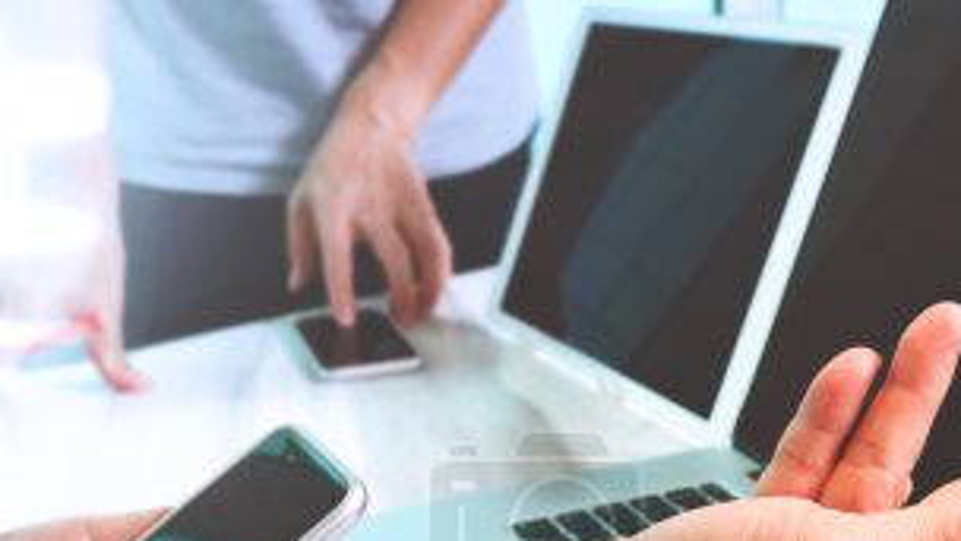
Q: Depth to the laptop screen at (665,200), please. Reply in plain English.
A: 745 millimeters.
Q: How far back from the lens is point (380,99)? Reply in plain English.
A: Around 896 millimeters.
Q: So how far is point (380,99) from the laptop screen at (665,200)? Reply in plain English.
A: Close to 230 millimeters.
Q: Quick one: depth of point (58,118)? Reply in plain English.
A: 868 millimeters, roughly.
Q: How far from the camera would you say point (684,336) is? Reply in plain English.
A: Approximately 710 millimeters.
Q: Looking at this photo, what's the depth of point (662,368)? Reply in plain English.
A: It's roughly 722 millimeters from the lens.
